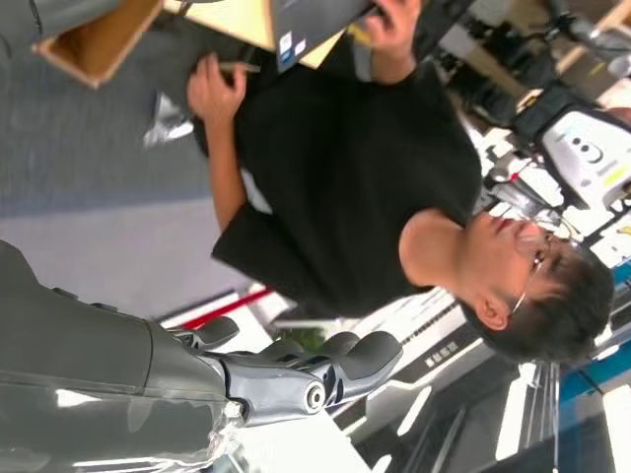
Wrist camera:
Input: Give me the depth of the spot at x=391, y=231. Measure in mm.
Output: 740
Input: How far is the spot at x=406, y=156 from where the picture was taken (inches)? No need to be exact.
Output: 29
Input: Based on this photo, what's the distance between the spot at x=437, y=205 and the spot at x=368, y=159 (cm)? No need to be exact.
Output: 14
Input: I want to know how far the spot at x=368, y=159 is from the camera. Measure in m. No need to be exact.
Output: 0.74
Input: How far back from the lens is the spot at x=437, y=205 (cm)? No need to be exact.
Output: 74
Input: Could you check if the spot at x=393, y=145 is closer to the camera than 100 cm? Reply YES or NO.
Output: YES
